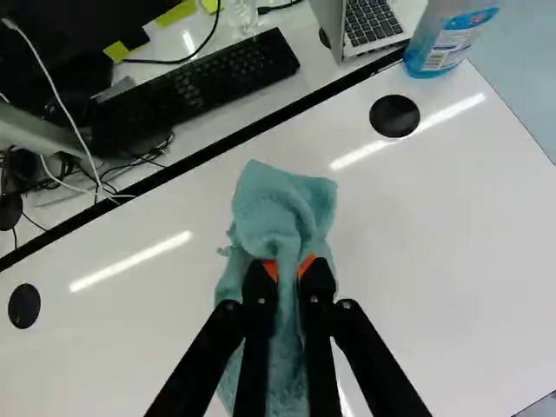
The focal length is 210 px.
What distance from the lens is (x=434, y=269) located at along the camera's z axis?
329 mm

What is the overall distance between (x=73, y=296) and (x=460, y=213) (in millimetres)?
720

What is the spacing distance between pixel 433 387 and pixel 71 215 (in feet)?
2.341

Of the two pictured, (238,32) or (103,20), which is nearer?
(103,20)

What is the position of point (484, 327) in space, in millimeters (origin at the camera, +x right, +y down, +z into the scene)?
(297, 167, 303)

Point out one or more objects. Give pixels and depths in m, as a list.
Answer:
- green towel (281, 208): 0.138 m
- spray bottle (446, 39): 0.312 m
- laptop (372, 26): 0.398 m
- keyboard (195, 83): 0.417 m

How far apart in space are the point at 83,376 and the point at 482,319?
26.75 inches

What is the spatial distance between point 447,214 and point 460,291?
0.403 ft

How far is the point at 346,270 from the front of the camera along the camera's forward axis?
0.344 metres

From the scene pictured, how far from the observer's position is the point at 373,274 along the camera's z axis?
33.8 centimetres

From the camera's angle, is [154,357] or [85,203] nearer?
[154,357]

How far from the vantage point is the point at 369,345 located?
0.327 ft

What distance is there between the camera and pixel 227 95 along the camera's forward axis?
41.0cm

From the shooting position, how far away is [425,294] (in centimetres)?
32.4

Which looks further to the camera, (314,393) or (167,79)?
(167,79)

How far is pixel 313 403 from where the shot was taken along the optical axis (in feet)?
0.260

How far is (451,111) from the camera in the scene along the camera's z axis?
1.237ft

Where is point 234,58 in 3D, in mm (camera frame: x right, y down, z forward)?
(-105, -319, 419)
